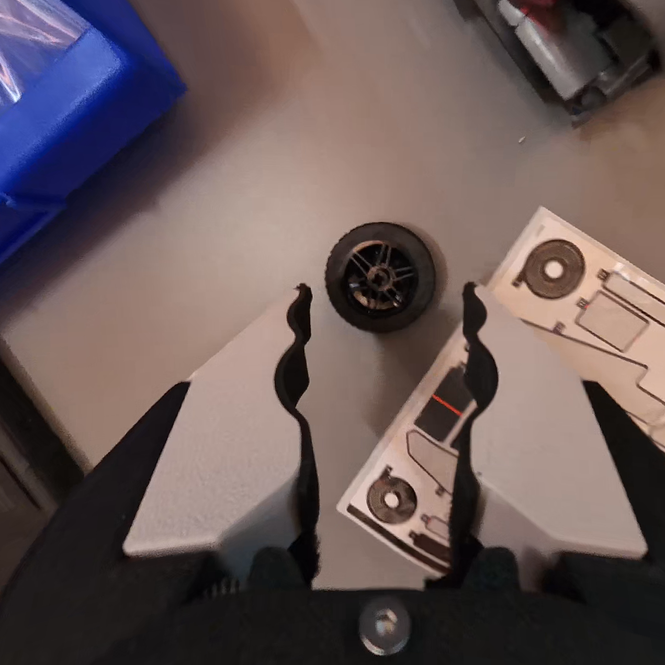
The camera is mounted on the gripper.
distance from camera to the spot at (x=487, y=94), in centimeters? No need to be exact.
Depth: 15 centimeters.
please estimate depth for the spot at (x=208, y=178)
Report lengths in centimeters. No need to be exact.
Depth: 18 centimeters.
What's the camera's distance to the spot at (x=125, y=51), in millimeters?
About 121 millimeters.
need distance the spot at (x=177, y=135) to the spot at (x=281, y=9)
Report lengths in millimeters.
Looks like 62 millimeters.
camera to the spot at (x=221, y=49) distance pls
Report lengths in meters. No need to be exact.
Somewhere near 0.17 meters.
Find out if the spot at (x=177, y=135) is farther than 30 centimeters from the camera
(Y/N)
N
